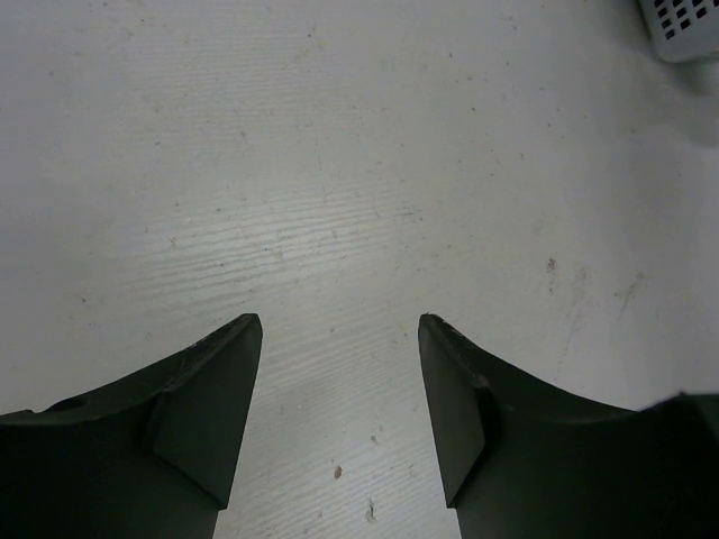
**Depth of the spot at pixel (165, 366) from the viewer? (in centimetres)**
Looks like 9.8 centimetres.

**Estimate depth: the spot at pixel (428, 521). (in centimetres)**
It's about 23.2 centimetres away.

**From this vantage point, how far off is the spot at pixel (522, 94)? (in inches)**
Roughly 12.7 inches from the viewpoint.

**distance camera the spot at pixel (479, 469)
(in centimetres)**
I'd say 8.0 centimetres.

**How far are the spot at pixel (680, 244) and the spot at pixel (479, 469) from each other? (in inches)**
They're about 15.8 inches apart.

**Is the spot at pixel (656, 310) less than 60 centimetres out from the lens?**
yes

